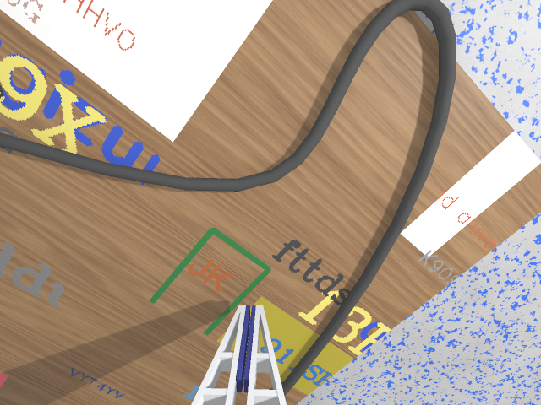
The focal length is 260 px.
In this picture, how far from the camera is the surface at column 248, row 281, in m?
0.134 meters
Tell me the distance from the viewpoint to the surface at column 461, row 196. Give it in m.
0.119 meters
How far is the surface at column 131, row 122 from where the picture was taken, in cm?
10.8 centimeters
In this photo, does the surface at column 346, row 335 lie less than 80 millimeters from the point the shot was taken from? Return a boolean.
false
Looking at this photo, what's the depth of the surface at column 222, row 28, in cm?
9.6 centimeters
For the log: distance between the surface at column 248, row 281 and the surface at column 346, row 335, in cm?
6.5 centimeters
